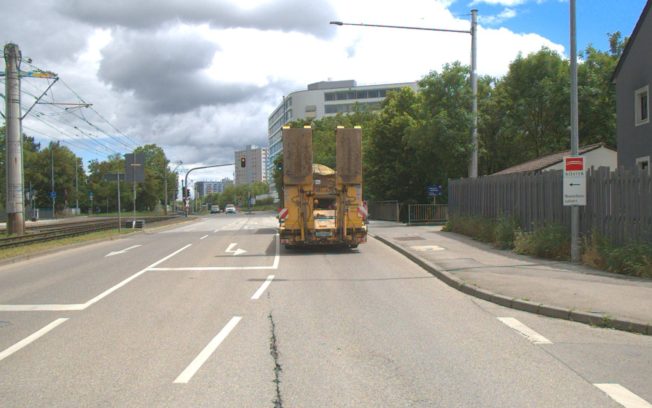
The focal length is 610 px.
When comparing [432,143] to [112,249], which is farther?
[432,143]

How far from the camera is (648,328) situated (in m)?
7.43

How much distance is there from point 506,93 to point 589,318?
2877cm

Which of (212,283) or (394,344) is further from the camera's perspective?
(212,283)

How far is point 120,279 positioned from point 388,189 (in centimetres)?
2995

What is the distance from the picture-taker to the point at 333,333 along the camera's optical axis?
7.20 meters

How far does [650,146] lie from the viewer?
76.5 ft

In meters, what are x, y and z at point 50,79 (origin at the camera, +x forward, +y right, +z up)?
(29.46, -12.98, 5.61)

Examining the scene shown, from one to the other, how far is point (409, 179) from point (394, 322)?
113 feet

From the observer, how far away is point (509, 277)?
1093 cm

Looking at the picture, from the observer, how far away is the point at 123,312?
28.4 ft

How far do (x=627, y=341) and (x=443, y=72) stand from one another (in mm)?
27662

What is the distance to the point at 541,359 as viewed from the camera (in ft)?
19.9

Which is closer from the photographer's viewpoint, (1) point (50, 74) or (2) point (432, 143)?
(1) point (50, 74)

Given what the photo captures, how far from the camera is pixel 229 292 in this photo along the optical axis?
10.5 metres

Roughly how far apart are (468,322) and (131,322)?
14.2 feet

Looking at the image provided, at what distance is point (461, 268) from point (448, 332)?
533 cm

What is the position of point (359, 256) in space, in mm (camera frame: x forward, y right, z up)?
(16852, 927, -1367)

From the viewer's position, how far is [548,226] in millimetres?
14180

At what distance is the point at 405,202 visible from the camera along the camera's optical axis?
40.6m

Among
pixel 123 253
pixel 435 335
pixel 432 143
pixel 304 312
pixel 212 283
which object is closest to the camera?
pixel 435 335

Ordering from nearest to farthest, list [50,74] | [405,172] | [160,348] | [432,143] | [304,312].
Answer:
[160,348] → [304,312] → [50,74] → [432,143] → [405,172]

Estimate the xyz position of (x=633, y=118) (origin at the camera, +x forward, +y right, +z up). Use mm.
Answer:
(24693, 12570, 3325)
